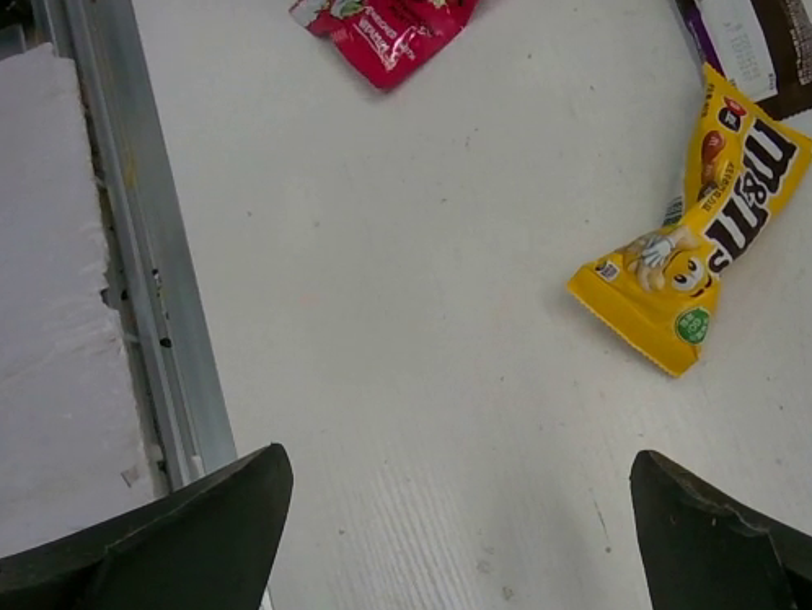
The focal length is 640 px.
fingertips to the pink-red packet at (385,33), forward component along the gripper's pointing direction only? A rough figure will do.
27 centimeters
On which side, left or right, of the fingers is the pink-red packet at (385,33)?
left
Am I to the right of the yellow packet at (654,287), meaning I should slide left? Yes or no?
no
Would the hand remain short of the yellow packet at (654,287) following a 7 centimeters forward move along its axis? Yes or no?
yes
